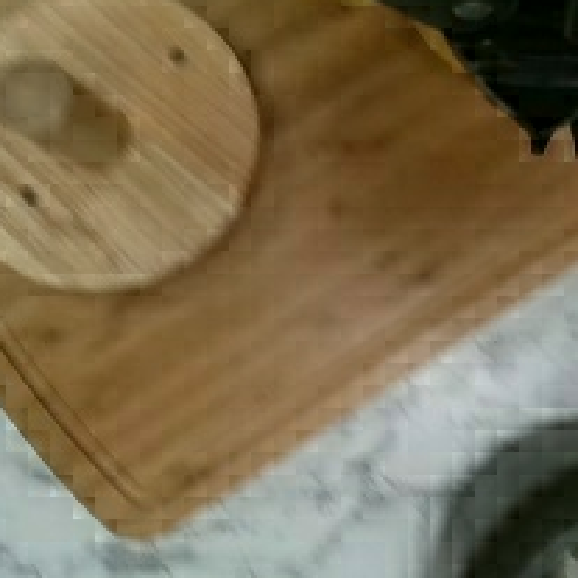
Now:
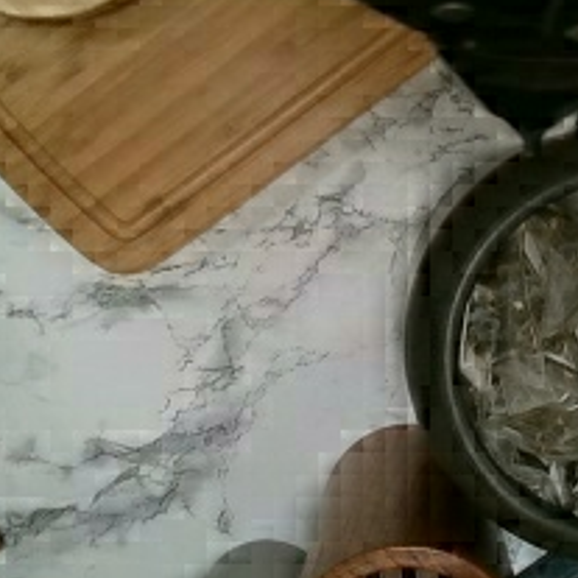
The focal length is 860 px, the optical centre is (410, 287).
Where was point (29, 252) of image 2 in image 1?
[42, 510]
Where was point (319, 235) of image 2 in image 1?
[343, 503]
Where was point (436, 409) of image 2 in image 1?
out of view
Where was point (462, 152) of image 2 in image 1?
[494, 424]
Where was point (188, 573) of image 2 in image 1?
out of view
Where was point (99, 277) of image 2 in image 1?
[112, 540]
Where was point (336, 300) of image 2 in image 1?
[358, 574]
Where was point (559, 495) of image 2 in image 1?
out of view
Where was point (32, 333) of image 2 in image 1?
out of view
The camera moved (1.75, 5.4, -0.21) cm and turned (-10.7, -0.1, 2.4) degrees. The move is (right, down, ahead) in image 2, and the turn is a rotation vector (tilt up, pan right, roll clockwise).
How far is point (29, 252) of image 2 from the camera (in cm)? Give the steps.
Same point in image 1: (42, 510)
Lens distortion: small
Corrected for the turn = (42, 510) rotated by (10.7, 0.1, -2.4) degrees = (61, 359)
Disparity in y = 359 - 252 = 107 px
Pixels from centre = 359 - 287 = 72 px
Depth = (focal length * move down - pixels from centre * move ahead) / disparity = (860 * 5.4 - 72 * (-0.21)) / 107 = (4644 - (-15.12)) / 107 = 4659.12 / 107 = 43.5 cm
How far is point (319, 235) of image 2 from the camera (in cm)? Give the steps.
Same point in image 1: (343, 503)
Lens distortion: small
Corrected for the turn = (343, 503) rotated by (10.7, 0.1, -2.4) degrees = (352, 341)
Disparity in y = 341 - 235 = 106 px
Pixels from centre = 341 - 287 = 54 px
Depth = (focal length * move down - pixels from centre * move ahead) / disparity = (860 * 5.4 - 54 * (-0.21)) / 106 = (4644 - (-11.34)) / 106 = 4655.34 / 106 = 43.9 cm
